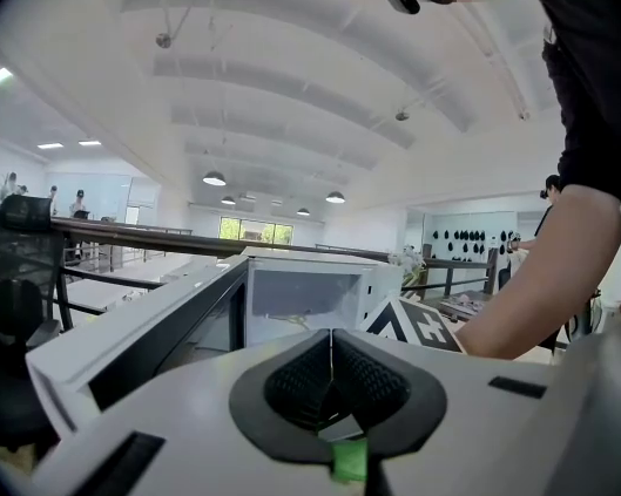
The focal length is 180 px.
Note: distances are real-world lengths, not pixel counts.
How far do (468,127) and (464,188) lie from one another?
1.22 meters

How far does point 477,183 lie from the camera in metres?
2.28

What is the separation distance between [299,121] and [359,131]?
1.28m

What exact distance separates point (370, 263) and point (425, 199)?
151.53 inches

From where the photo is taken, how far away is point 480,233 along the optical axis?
11.152 feet

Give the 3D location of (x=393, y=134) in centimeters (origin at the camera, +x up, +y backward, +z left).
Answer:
(246.2, -315.4, -173.1)

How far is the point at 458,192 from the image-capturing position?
264.6cm

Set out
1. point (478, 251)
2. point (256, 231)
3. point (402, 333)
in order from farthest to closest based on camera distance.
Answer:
1. point (256, 231)
2. point (478, 251)
3. point (402, 333)

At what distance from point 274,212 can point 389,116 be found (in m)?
4.47

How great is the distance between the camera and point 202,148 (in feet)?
12.71

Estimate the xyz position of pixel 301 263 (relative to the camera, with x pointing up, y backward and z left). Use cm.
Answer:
(-3.5, -40.5, 2.2)

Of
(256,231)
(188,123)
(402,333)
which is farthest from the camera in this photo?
(256,231)

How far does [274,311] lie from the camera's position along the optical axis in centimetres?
56.7

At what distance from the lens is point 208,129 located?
10.844 feet

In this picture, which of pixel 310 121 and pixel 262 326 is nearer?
pixel 262 326

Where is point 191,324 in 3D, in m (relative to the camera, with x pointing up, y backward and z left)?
(-0.052, -0.106, 0.082)

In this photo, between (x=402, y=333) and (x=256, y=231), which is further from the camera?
(x=256, y=231)

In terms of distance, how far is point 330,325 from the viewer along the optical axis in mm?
530

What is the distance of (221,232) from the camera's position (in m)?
5.79

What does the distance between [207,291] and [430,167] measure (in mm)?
4384

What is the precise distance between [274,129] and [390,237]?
3.88 metres

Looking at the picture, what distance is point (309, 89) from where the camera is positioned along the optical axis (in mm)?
2440

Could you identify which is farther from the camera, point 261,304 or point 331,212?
point 331,212
